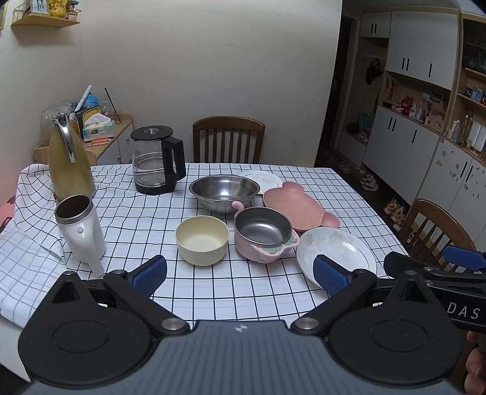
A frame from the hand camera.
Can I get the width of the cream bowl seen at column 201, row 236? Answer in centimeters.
Around 10.9 cm across.
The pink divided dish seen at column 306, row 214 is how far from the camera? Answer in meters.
It's roughly 0.616 m from the lens.
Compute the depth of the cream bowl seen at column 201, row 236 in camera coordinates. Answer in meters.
The depth is 0.498 m.
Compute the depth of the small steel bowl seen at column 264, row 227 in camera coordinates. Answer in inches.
About 20.4 in from the camera.
